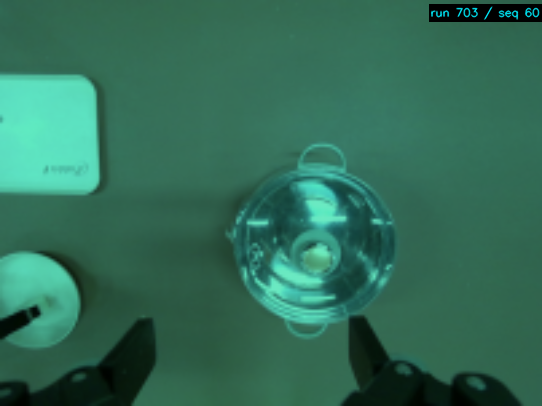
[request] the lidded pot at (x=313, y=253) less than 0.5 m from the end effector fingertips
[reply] Yes
